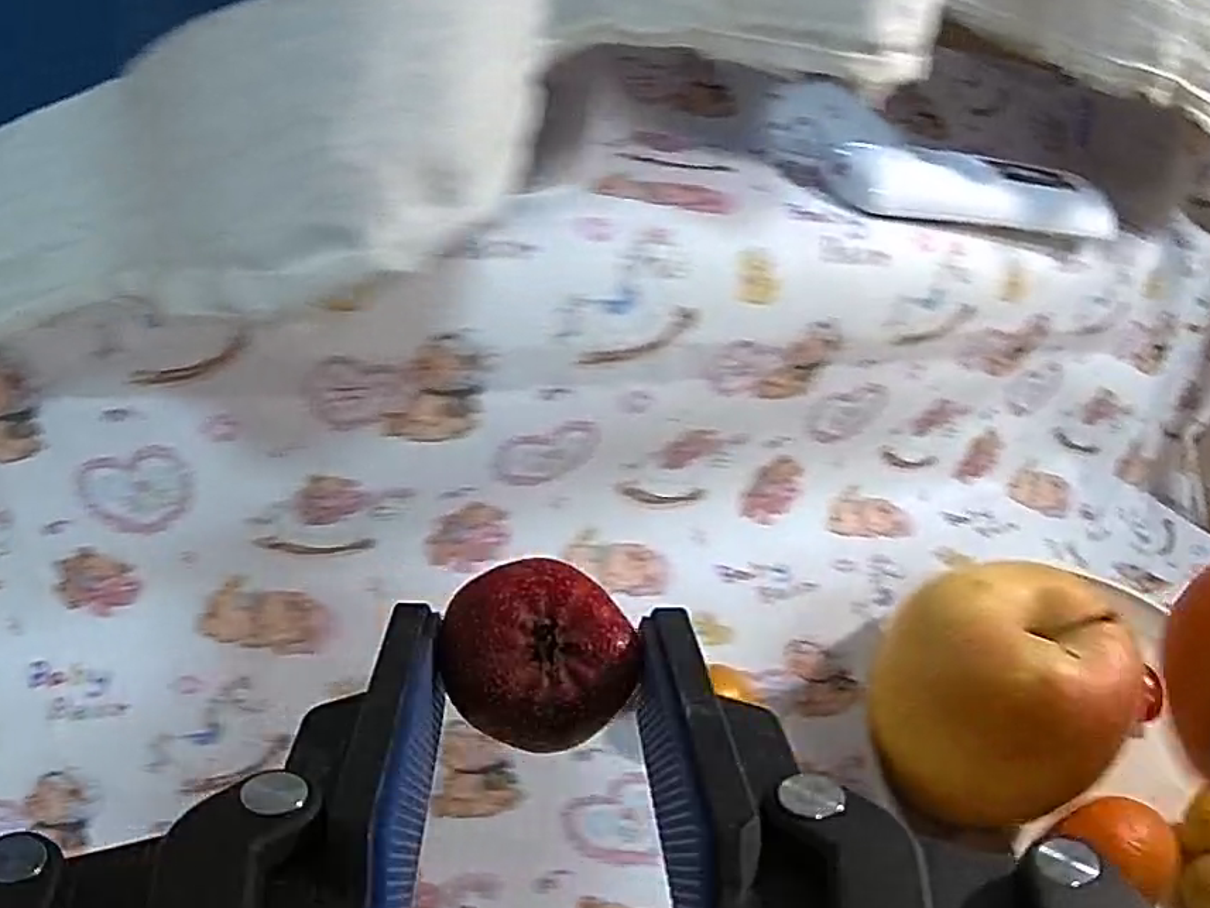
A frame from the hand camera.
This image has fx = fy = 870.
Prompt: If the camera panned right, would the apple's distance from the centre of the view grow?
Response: no

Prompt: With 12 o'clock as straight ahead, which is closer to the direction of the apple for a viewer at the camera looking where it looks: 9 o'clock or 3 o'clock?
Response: 3 o'clock

